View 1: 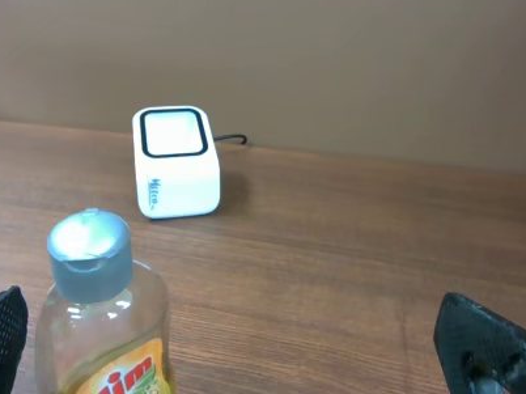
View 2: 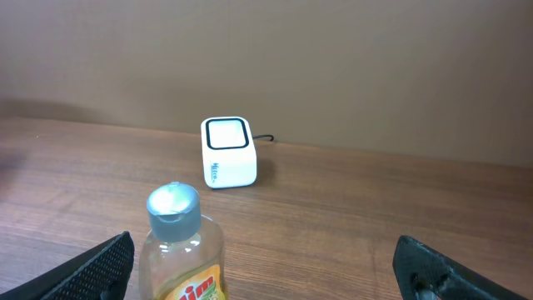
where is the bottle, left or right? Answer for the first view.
Left.
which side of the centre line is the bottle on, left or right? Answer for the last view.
Left.
